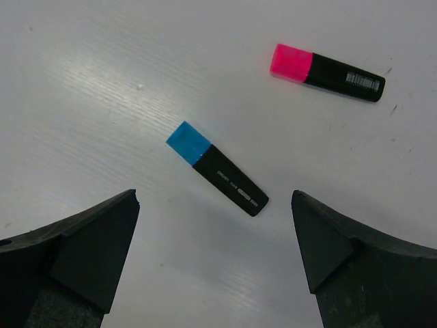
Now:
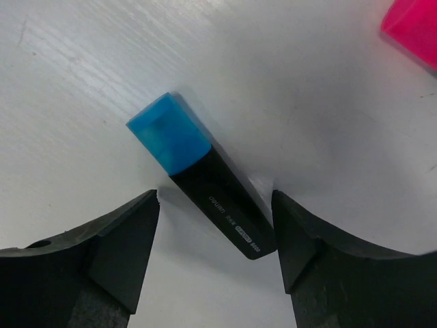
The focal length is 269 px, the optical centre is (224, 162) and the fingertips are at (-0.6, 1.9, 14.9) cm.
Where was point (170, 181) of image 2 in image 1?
[192, 171]
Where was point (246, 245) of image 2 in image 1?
[247, 203]
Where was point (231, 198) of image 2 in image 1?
[229, 170]
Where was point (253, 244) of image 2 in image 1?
[252, 200]
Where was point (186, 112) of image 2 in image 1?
[194, 128]
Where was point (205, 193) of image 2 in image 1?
[214, 169]
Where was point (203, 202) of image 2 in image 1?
[213, 178]
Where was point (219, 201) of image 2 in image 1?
[224, 173]
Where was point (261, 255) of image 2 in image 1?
[259, 210]
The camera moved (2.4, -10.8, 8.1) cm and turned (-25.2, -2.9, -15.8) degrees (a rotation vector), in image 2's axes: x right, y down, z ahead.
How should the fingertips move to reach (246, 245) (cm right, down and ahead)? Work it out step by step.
In image 1: (247, 203)
Lens distortion: small
Without the rotation = (247, 203) rotated by (25.2, 2.9, 15.8) degrees = (266, 91)
Shift in y = 91 - 245 = -154 px
Pixels from centre = 91 - 162 = -71 px
Depth = (focal length · move down - pixels from centre · move ahead) / shift = (269 · (-10.8) - (-71) · 8.1) / (-154) = (-2905.2 - (-575.1)) / (-154) = -2330.1 / (-154) = 15.1 cm
Right of the camera = (x - centre x) · depth / focal length = (246 - 224) · 15.1 / 269 = 1.2 cm
Down from the camera = (y - centre y) · depth / focal length = (245 - 162) · 15.1 / 269 = 4.7 cm
From the fingertips = (right, down, depth) - fingertips = (1.2, 4.7, 15.1) - (-0.6, 1.9, 14.9) = (1.8, 2.8, 0.2) cm
Between the fingers? no
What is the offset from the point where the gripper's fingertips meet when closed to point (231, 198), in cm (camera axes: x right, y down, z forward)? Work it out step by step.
In image 1: (229, 170)
Lens distortion: small
Without the rotation = (229, 170) rotated by (25.2, 2.9, 15.8) degrees = (259, 50)
Shift in y = 50 - 198 = -148 px
Pixels from centre = 50 - 162 = -112 px
Depth = (focal length · move down - pixels from centre · move ahead) / shift = (269 · (-10.8) - (-112) · 8.1) / (-148) = (-2905.2 - (-907.2)) / (-148) = -1998 / (-148) = 13.5 cm
Right of the camera = (x - centre x) · depth / focal length = (231 - 224) · 13.5 / 269 = 0.4 cm
Down from the camera = (y - centre y) · depth / focal length = (198 - 162) · 13.5 / 269 = 1.8 cm
From the fingertips = (right, down, depth) - fingertips = (0.4, 1.8, 13.5) - (-0.6, 1.9, 14.9) = (1.0, -0.1, -1.4) cm
Between the fingers? maybe
